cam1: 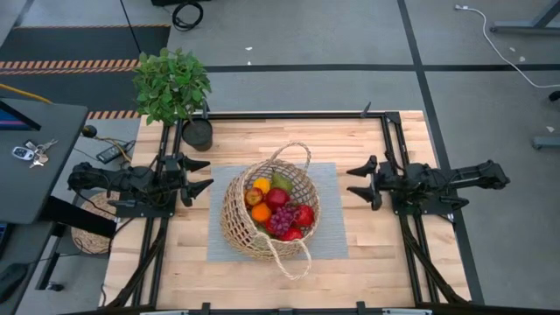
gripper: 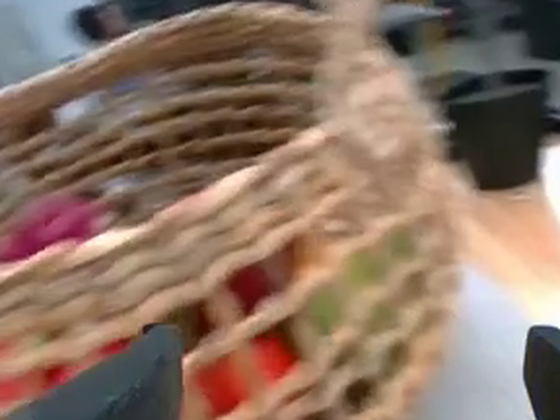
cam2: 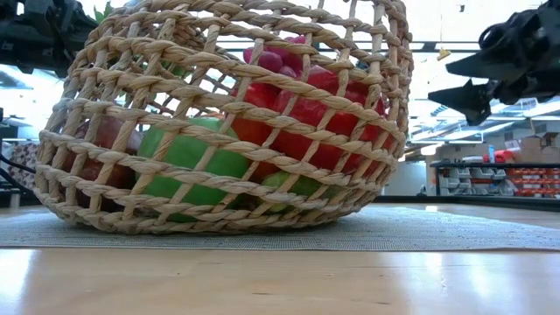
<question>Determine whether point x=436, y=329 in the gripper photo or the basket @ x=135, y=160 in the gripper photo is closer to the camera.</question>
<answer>Point x=436, y=329 in the gripper photo.</answer>
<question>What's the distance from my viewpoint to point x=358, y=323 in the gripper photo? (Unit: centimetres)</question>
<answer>Approximately 24.3 cm.</answer>
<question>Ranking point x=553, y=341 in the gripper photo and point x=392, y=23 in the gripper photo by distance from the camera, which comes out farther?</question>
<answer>Point x=392, y=23 in the gripper photo sits farther back.</answer>
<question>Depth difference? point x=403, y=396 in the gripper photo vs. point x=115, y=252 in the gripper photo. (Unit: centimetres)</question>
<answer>About 7.3 cm.</answer>
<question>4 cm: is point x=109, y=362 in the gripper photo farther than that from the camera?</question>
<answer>Yes.</answer>
